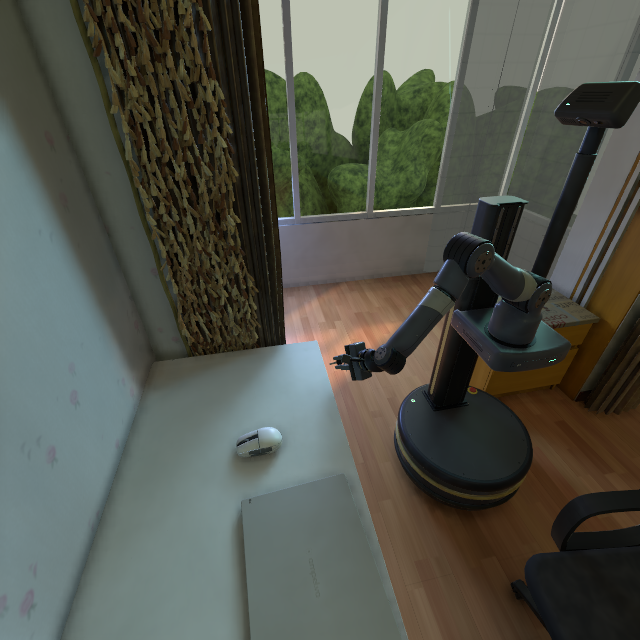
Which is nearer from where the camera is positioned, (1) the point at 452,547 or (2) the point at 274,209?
(2) the point at 274,209

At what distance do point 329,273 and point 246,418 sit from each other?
7.660 feet

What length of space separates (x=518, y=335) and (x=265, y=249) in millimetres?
858

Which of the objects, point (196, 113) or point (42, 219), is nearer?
point (42, 219)

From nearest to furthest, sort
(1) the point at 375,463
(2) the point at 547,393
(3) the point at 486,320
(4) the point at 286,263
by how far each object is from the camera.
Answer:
(3) the point at 486,320, (1) the point at 375,463, (2) the point at 547,393, (4) the point at 286,263

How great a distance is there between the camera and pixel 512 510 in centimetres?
145.9

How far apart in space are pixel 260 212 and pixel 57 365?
612mm

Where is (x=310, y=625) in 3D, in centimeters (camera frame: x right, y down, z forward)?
(-1.7, 53.3, 57.7)

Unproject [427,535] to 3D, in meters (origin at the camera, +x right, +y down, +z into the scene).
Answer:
(0.450, 0.902, 1.383)

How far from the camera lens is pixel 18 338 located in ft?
1.886

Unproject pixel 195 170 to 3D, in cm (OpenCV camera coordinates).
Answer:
(-32.2, -38.7, 85.5)

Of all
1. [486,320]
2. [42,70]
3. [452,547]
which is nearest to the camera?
[42,70]

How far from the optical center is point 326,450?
2.882ft

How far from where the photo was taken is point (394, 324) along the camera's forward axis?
2.636 m

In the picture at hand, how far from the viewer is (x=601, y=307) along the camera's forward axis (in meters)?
1.723

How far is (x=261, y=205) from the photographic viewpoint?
0.984 meters

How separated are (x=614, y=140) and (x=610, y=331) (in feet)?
3.025

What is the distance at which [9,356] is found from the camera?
55.0cm

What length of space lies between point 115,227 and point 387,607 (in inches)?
44.07

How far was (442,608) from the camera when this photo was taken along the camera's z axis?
3.895 feet

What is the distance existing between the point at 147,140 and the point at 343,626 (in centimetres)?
113.3

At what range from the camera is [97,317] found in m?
0.847
